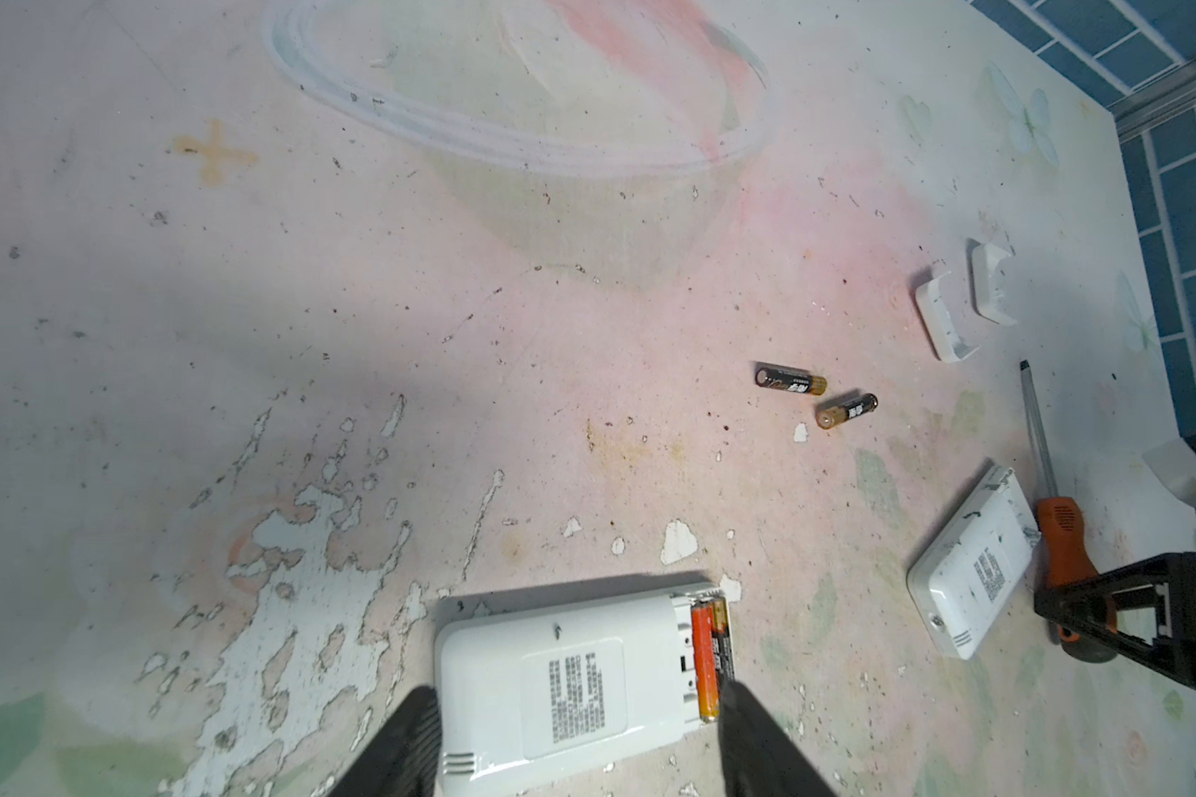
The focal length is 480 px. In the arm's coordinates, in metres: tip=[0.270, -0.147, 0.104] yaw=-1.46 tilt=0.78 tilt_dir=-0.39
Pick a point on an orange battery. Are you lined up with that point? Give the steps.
Orange battery: pixel (703, 657)
Spot straight below the gripper: (464, 628)
Offset right in the picture: about 0.101 m
Offset up in the picture: about -0.018 m
Picture right, in the arm's axes = (cos(yaw), sin(yaw)) = (cos(-1.46), sin(-1.46)) = (0.111, -0.994)
Picture up, in the arm's axes = (-sin(yaw), cos(yaw)) = (0.994, 0.111)
Move = offset right * picture right + offset up * picture up = 0.101 * (0.111, -0.994) + (-0.018) * (0.994, 0.111) = (-0.007, -0.102) m
Goal = tip + move = (0.270, -0.147) + (-0.007, -0.102) = (0.263, -0.249) m
Length of the move = sqrt((-0.007)^2 + (-0.102)^2) = 0.102 m
Lined up (within 0.02 m)? 0.102 >= 0.02, so no
